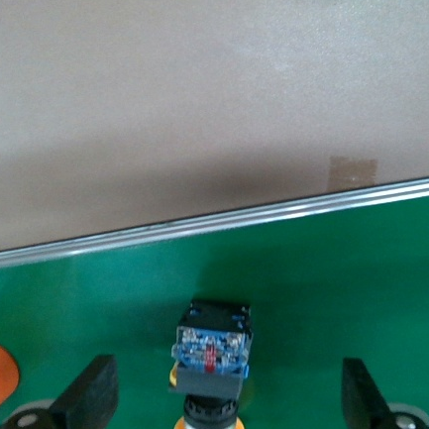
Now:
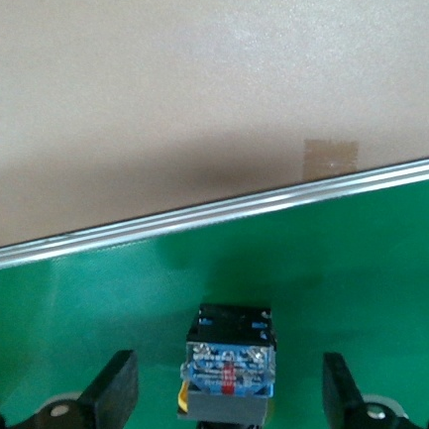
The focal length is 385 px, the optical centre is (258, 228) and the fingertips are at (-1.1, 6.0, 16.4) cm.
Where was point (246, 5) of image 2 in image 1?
[285, 42]
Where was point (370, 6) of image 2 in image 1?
[391, 46]
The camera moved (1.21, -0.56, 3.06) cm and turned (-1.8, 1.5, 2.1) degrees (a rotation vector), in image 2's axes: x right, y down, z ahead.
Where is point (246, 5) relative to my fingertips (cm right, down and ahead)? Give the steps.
Match in image 1: (285, 42)
Lens distortion: small
Without the rotation = (285, 42) rotated by (1.8, -1.5, -2.1) degrees = (268, 26)
Shift in x = 268 − 246 = 22 px
Pixels from centre = 268 − 258 = 10 px
Depth = (focal length × move right − pixels from centre × move ahead) ÷ shift = (385 × 1.21 − 10 × 3.06) ÷ 22 = (465.85 − 30.6) ÷ 22 = 435.25 ÷ 22 = 19.8 cm
Right of the camera = (x − centre x) × depth ÷ focal length = (246 − 258) × 19.8 ÷ 385 = -0.6 cm
Down from the camera = (y − centre y) × depth ÷ focal length = (5 − 228) × 19.8 ÷ 385 = -11.5 cm
Offset = (right, down, depth) − fingertips = (-0.6, -11.5, 19.8) − (-1.1, 6.0, 16.4) = (0.5, -17.5, 3.4) cm
Would closing now pinch that exact spot? no
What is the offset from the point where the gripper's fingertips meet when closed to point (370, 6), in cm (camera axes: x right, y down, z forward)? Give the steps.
Match in image 1: (391, 46)
Lens distortion: small
Without the rotation = (391, 46) rotated by (1.8, -1.5, -2.1) degrees = (375, 28)
Shift in y = 28 − 6 = 22 px
Pixels from centre = 28 − 228 = -200 px
Depth = (focal length × move down − pixels from centre × move ahead) ÷ shift = (385 × (-0.56) − (-200) × 3.06) ÷ 22 = (-215.6 − (-612)) ÷ 22 = 396.4 ÷ 22 = 18.0 cm
Right of the camera = (x − centre x) × depth ÷ focal length = (370 − 258) × 18.0 ÷ 385 = 5.2 cm
Down from the camera = (y − centre y) × depth ÷ focal length = (6 − 228) × 18.0 ÷ 385 = -10.4 cm
Offset = (right, down, depth) − fingertips = (5.2, -10.4, 18.0) − (-1.1, 6.0, 16.4) = (6.3, -16.4, 1.6) cm
Would closing now pinch that exact spot? no
